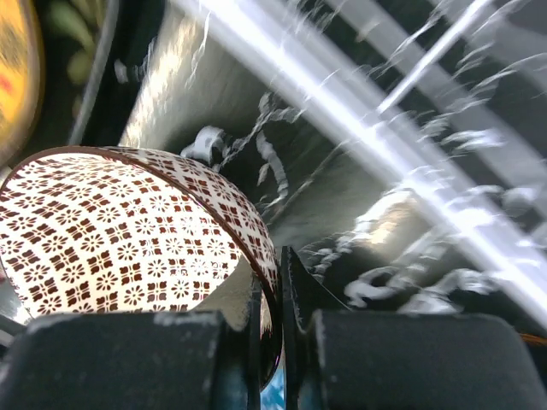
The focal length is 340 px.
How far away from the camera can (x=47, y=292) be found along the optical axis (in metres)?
0.142

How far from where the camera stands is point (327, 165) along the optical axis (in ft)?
0.599

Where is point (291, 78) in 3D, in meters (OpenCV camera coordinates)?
(0.007, -0.065, 0.167)

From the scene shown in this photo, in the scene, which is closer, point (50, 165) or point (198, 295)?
point (50, 165)

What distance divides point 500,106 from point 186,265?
175mm

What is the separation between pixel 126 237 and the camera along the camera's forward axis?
159 millimetres

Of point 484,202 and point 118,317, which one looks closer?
point 118,317

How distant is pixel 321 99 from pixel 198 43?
67mm

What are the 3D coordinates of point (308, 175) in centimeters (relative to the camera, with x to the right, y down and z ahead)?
(1.7, -1.8, 18.5)

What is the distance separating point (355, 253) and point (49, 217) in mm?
158

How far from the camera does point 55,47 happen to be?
0.492ft

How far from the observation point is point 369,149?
17.8 cm

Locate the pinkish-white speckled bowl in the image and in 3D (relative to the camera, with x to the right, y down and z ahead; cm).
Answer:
(129, 231), at (-7.0, 1.1, 15.8)

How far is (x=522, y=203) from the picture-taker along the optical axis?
0.606 feet

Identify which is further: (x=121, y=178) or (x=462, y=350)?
(x=121, y=178)

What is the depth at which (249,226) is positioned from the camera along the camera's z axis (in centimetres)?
11.3

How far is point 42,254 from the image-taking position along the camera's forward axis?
0.141m

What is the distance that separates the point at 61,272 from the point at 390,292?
0.180m
